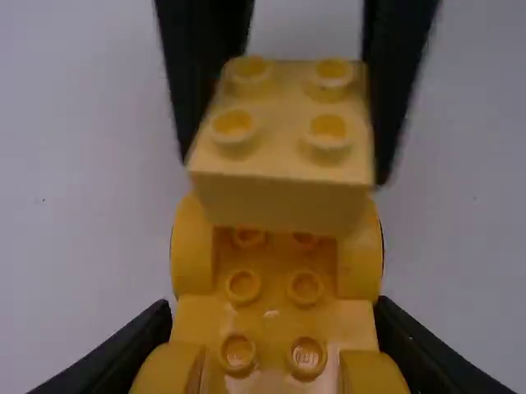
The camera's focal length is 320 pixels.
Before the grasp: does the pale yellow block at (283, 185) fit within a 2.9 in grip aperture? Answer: yes
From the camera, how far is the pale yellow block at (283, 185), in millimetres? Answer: 61 mm
